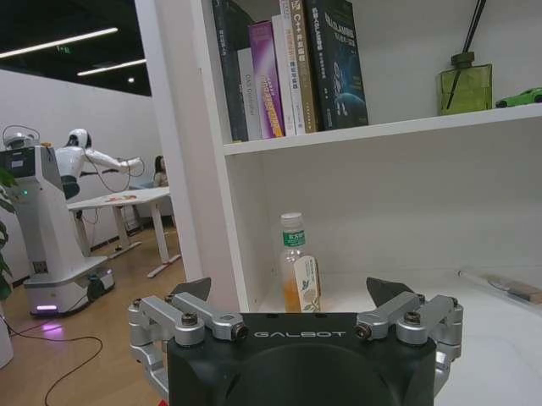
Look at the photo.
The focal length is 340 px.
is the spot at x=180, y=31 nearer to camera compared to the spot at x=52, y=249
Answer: yep
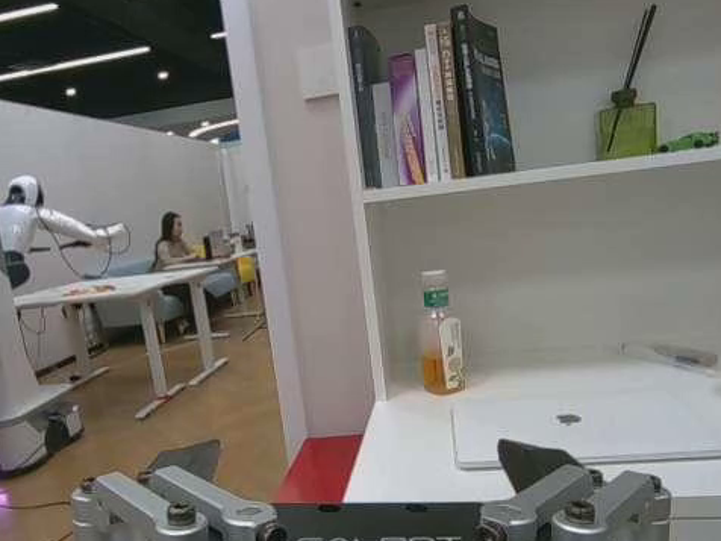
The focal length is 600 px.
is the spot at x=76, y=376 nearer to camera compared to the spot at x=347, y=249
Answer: nope
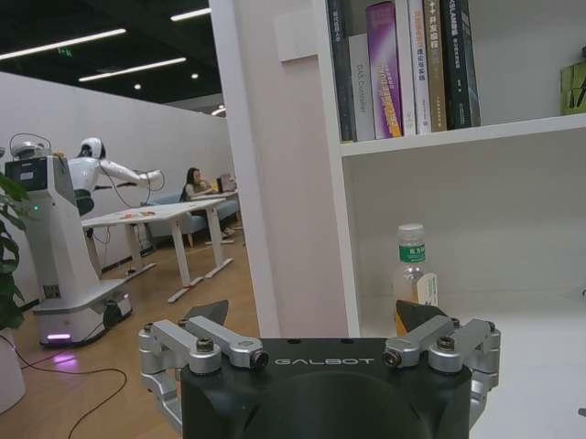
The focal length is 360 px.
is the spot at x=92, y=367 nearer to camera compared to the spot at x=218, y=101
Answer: yep
